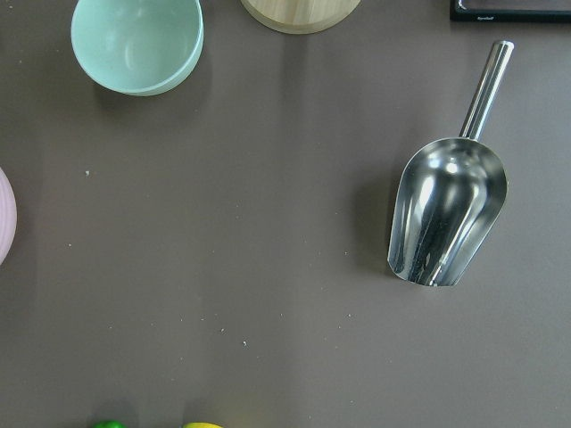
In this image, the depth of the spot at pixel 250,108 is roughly forty-five centimetres.
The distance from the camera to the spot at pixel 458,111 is forty-three centimetres.
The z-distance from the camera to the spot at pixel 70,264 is forty-six centimetres.
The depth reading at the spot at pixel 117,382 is forty-four centimetres.
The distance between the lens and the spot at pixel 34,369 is forty-five centimetres.
